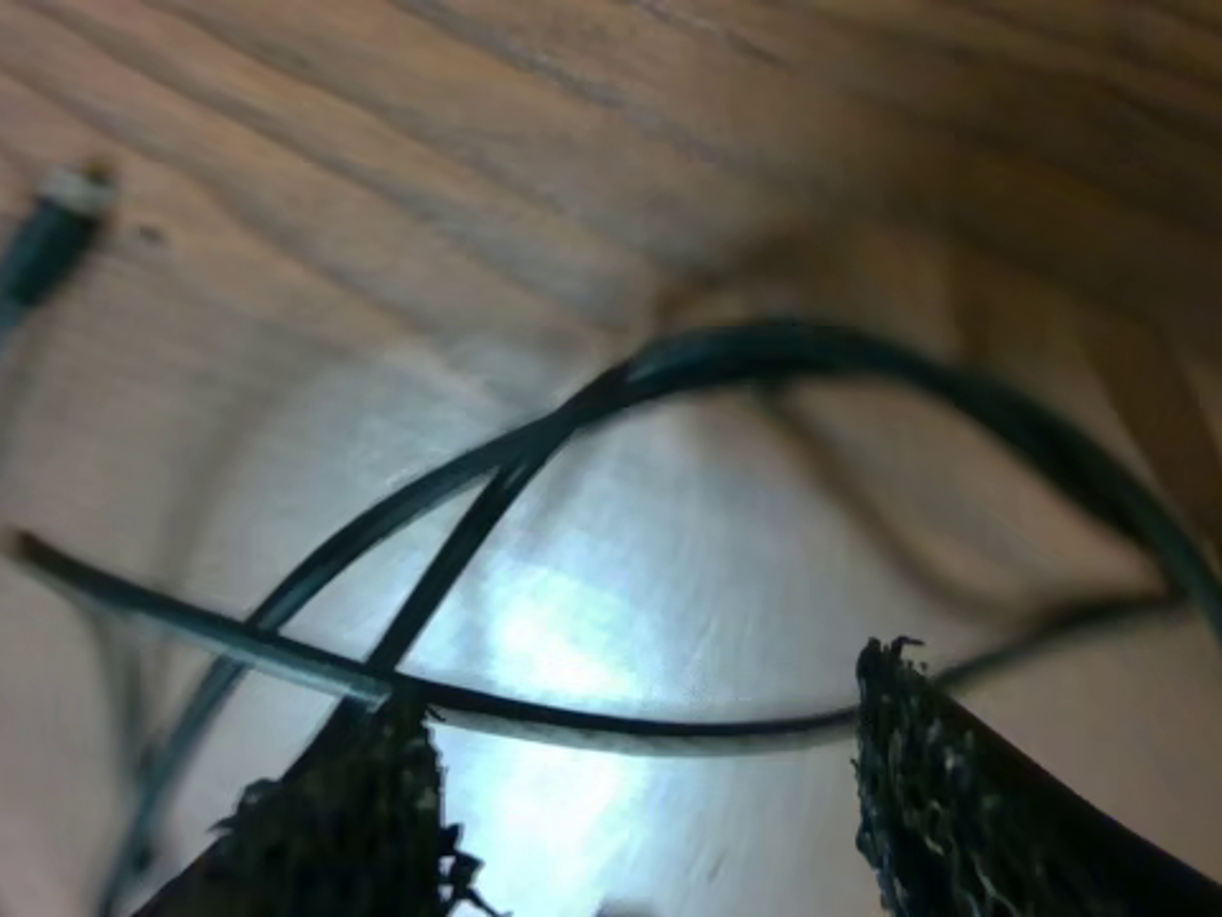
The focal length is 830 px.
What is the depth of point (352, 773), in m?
0.07
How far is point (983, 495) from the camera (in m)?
0.14
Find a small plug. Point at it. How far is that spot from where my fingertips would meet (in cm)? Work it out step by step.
Where the fingertips would meet: at (618, 758), depth ≈ 9.5 cm
Small plug: at (54, 238), depth ≈ 15.9 cm
Ahead = object depth - fingertip depth = 15.9 - 9.5 = 6.4 cm
Right of the fingertips ≈ -11.0 cm
Down from the fingertips ≈ -7.7 cm
Distance = √(ahead² + right² + down²) = √(6.4² + (-11.0)² + (-7.7)²) = 14.9 cm
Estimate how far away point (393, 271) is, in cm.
14.7
